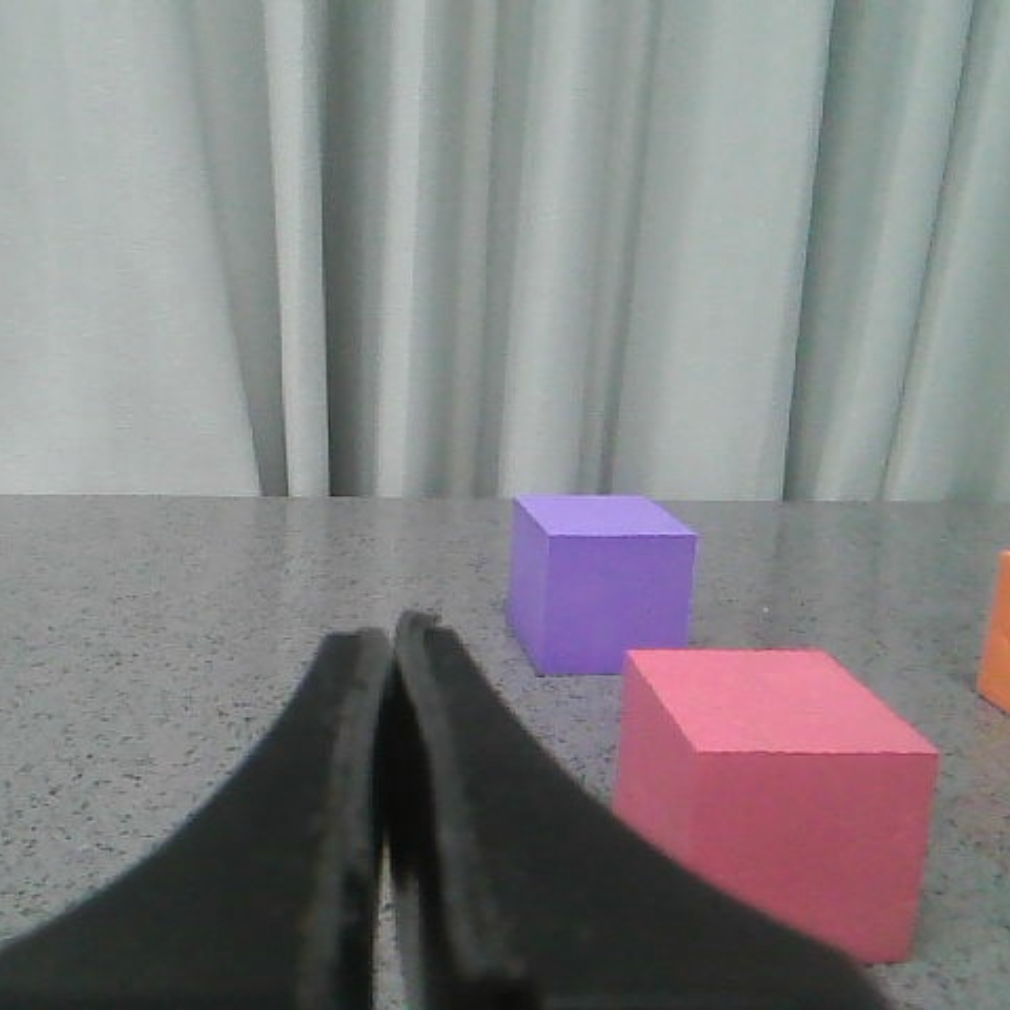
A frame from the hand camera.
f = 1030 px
Q: What's the purple cube at (600, 583)'s width?
A: 8.0 centimetres.
Q: Which sits closer to the camera, the pink-red cube at (775, 796) or the purple cube at (600, 583), in this frame?
A: The pink-red cube.
Q: So how far is the purple cube at (600, 583) from the pink-red cube at (775, 796)?
A: 16.7 centimetres.
